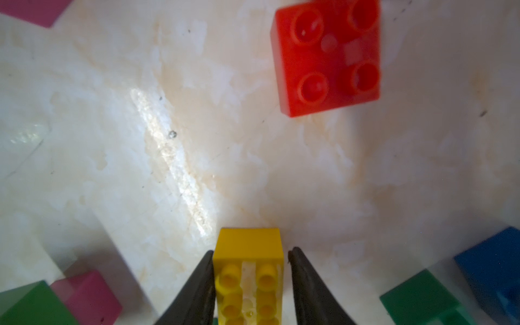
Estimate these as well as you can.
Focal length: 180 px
Operator: Which vertical direction, in this photo, should the gripper move to put distance between itself and the pink brick near (84, 292)?
Robot: Up.
Operator: Taking the pink brick near (84, 292) as the fixed target, in which direction, right or left, must the green lego brick near (419, 302) travel within the frame?
Robot: Left.
